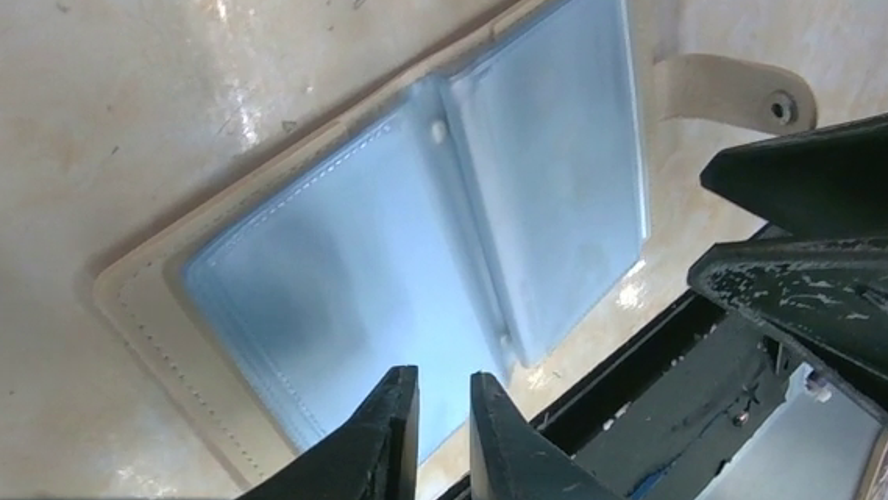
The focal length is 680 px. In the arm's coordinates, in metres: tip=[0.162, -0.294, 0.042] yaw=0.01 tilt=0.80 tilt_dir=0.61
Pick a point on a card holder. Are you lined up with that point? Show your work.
Card holder: at (390, 261)
Going straight down, the gripper lands at: (371, 345)
Offset right in the image ≈ 0.006 m
Offset up in the image ≈ 0.021 m
Image right, in the arm's axes = (cos(yaw), sin(yaw)) = (cos(0.01), sin(0.01)) = (1.000, 0.010)
Image up, in the arm's axes = (-sin(yaw), cos(yaw)) = (-0.010, 1.000)
Move = offset right · image right + offset up · image up = 0.006 · (1.000, 0.010) + 0.021 · (-0.010, 1.000) = (0.006, 0.021) m
New position = tip + move = (0.162, -0.294) + (0.006, 0.021) = (0.168, -0.273) m
Distance to move = √(0.006² + 0.021²) = 0.022 m
Lined up (within 0.02 m)? 0.022 ≥ 0.02, so no
